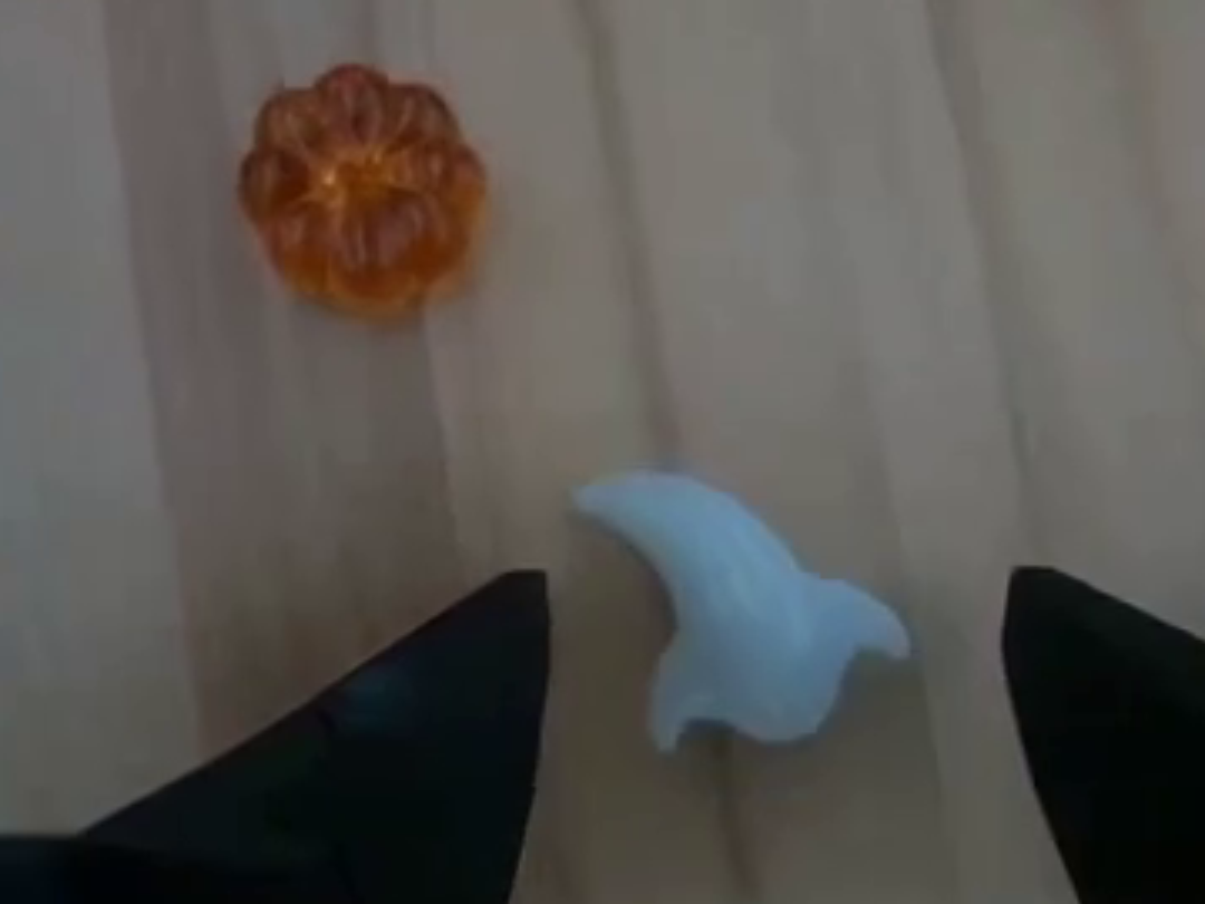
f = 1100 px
Query: After rotating the picture half a turn, is the orange pumpkin on the left or right of the white ghost?
Result: right
Query: Sweeping sideways from the photo's centre, which direction gets you to the edge without ever passing the orange pumpkin, left or right?
Result: right
